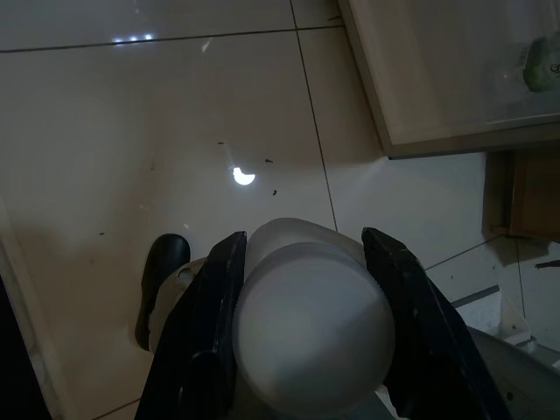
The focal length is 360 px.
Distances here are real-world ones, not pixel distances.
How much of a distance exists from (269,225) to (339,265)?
4.6 centimetres

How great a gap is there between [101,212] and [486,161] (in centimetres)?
90.9

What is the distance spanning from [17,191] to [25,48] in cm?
21.0

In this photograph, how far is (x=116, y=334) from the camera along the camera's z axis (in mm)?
597

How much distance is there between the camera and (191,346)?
0.07 metres

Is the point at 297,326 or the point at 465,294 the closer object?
the point at 297,326

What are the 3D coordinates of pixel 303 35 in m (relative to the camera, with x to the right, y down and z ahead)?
(0.045, -0.341, 0.706)

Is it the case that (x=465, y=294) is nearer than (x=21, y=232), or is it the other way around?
(x=21, y=232)

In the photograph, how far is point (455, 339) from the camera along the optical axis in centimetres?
6.7

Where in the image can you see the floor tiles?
(131, 131)

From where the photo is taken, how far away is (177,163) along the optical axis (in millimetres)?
621

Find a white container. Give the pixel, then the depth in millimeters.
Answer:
(311,329), 74 millimeters

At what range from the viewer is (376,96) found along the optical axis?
0.74m

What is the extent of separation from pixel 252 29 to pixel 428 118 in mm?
362

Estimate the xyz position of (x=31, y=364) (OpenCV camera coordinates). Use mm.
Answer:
(-386, 245, 548)

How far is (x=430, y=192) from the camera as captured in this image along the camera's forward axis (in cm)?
86.6

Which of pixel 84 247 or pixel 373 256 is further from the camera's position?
pixel 84 247

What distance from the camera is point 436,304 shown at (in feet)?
0.24

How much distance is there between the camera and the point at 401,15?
612 mm
